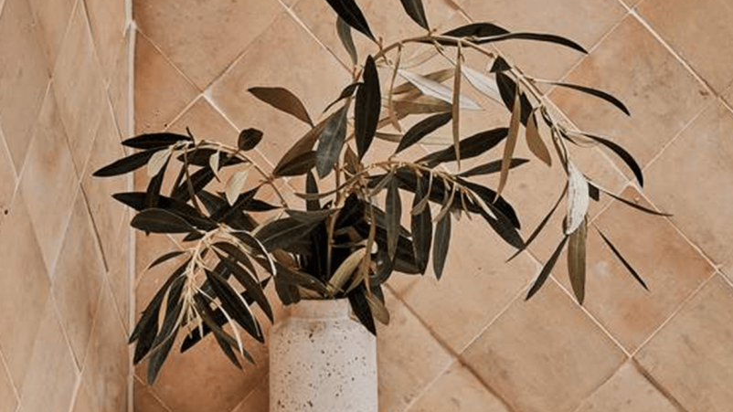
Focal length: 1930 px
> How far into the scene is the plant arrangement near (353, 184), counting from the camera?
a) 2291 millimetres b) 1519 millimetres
b
